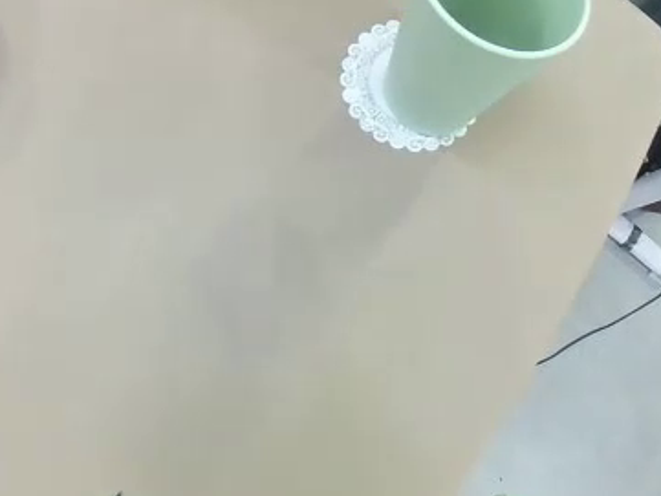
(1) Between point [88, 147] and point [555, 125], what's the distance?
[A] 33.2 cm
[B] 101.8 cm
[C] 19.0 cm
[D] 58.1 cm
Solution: [A] 33.2 cm
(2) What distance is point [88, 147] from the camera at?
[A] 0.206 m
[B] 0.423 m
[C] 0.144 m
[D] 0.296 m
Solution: [B] 0.423 m
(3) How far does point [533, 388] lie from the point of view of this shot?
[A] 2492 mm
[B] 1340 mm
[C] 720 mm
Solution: [B] 1340 mm
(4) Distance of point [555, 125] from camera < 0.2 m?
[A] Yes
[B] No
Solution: [B] No
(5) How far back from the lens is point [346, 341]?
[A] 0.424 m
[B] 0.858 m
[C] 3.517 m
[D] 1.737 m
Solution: [A] 0.424 m
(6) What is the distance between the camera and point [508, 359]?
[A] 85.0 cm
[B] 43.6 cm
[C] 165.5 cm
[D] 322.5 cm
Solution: [B] 43.6 cm
